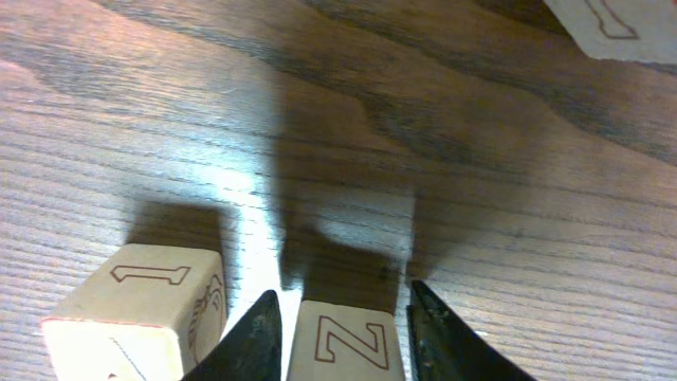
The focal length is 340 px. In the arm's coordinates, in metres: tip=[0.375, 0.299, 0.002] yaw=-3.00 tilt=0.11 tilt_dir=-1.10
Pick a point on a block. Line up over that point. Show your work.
Block: at (346, 343)
Spot straight below the gripper: (334, 314)
Error right in the image ≈ 0.003 m
Error up in the image ≈ 0.000 m
Image right, in the arm's axes = (cos(yaw), sin(yaw)) = (cos(-3.00), sin(-3.00)) = (-0.990, -0.141)
Image up, in the arm's axes = (-sin(yaw), cos(yaw)) = (0.141, -0.990)
Move = error right × image right + error up × image up = 0.003 × (-0.990, -0.141) + 0.000 × (0.141, -0.990) = (-0.003, 0.000) m
New position = tip + move = (0.375, 0.299) + (-0.003, 0.000) = (0.372, 0.299) m
Length of the move = √((-0.003)² + 0.000²) = 0.003 m
Lined up before the move (within 0.02 m)? 0.003 < 0.02, so yes
